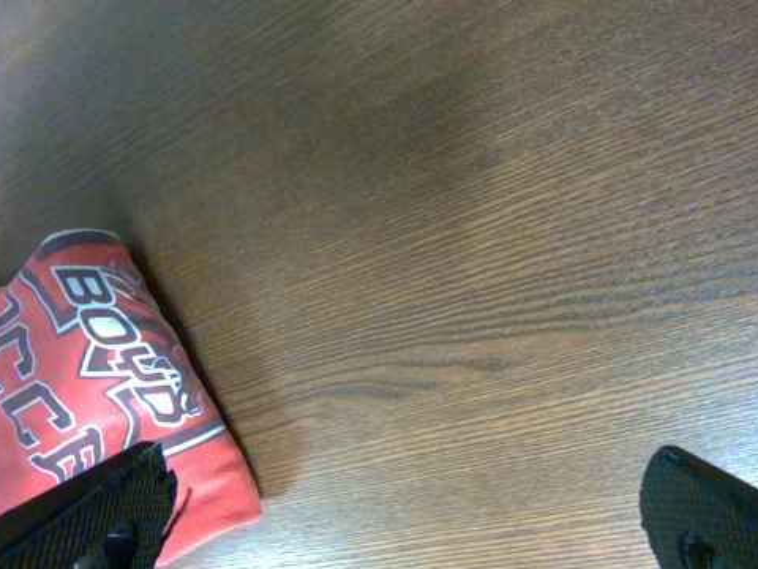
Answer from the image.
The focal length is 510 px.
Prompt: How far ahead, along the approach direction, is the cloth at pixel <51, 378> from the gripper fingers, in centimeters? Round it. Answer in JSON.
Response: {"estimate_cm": 14}

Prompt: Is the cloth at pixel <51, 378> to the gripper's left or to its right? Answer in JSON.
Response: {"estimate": "left"}

